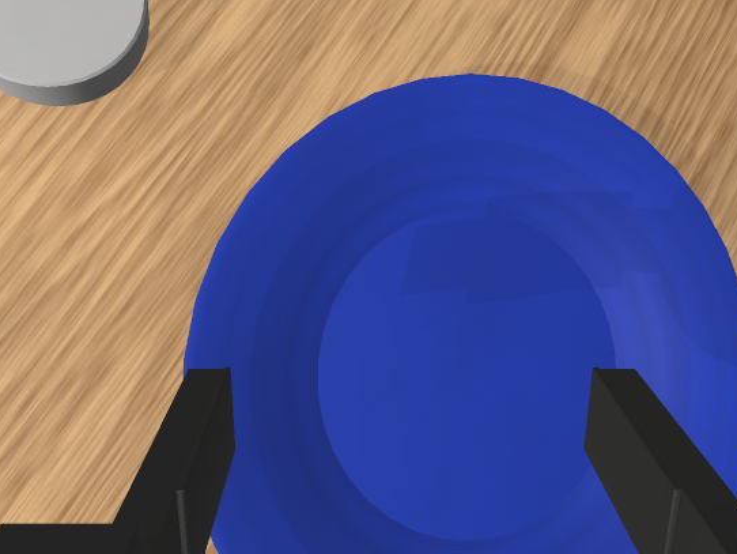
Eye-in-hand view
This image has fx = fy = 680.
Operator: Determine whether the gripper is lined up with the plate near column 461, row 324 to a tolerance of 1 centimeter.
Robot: No.
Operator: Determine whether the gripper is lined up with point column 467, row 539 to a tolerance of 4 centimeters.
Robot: No.
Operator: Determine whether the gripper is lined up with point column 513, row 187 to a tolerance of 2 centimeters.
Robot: No.
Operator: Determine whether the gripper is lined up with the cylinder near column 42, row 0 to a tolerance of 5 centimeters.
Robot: No.
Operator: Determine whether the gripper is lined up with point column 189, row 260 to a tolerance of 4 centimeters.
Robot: No.
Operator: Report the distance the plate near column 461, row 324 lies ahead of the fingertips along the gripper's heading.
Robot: 7.9 centimeters.
